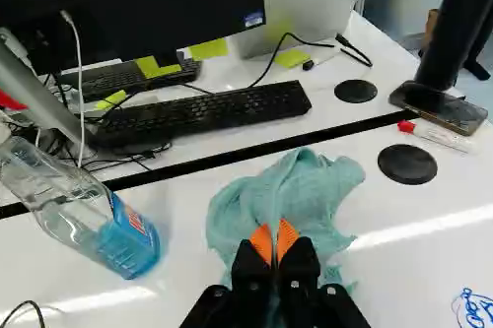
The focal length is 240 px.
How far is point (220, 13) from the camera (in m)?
0.404
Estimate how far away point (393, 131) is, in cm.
43.4
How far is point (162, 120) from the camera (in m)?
0.467
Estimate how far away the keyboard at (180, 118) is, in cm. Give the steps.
Actual span ≈ 42.7 cm
Edge pixels: (96, 133), (307, 97)
Span in the image = √((307 - 96)² + (133 - 97)²) = 214 px
Distance from the camera = focal length × actual span / span in the image = 240 × 42.7 / 214 = 47.9 cm
